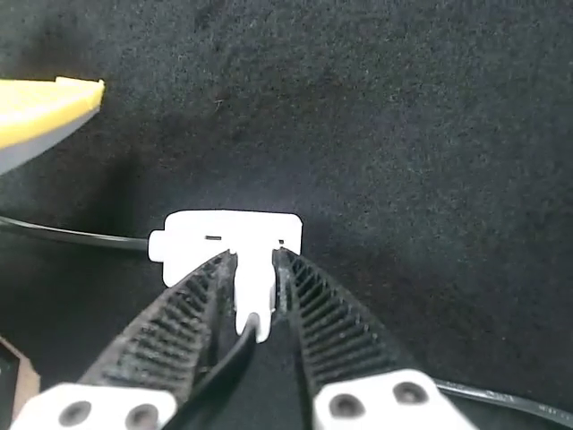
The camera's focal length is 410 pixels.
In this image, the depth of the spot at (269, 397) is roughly 163 mm.
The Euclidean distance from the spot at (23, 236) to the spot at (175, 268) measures 71 mm.
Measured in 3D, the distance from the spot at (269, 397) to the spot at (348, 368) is 89 mm.
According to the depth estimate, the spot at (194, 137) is 159 mm from the camera.
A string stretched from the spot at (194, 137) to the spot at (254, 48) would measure 41 mm.
